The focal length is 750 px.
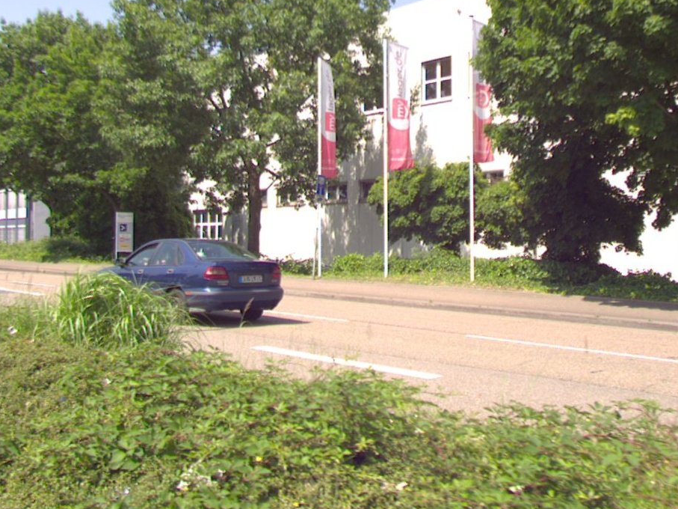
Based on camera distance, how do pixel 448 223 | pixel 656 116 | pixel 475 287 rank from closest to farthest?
pixel 656 116, pixel 475 287, pixel 448 223

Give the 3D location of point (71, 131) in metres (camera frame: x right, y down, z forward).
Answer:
(-14.87, -6.69, 42.25)

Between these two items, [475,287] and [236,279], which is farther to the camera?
[475,287]

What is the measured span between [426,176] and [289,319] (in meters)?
12.7

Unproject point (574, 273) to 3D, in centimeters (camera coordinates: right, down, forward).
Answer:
(654, 51, 2043)

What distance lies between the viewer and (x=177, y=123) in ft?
110

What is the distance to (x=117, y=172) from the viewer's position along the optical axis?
35222 millimetres

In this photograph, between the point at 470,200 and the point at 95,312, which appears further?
the point at 470,200

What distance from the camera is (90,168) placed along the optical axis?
38.9 metres

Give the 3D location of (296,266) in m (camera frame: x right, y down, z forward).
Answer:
(-0.63, 0.17, 11.30)

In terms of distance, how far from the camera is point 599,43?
509 inches

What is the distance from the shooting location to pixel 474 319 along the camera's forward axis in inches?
541

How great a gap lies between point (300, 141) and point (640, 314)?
15729 mm

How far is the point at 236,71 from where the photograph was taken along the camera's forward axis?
2820cm

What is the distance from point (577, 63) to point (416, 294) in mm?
6923

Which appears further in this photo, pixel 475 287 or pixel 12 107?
pixel 12 107

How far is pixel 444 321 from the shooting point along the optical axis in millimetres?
13295

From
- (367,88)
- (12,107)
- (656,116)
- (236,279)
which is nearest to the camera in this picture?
(236,279)

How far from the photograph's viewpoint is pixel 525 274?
20171 millimetres

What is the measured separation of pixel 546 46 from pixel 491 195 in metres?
9.94

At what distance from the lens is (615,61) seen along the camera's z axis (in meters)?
13.7

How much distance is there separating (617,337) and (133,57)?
21.9 m

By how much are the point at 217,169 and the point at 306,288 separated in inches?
690
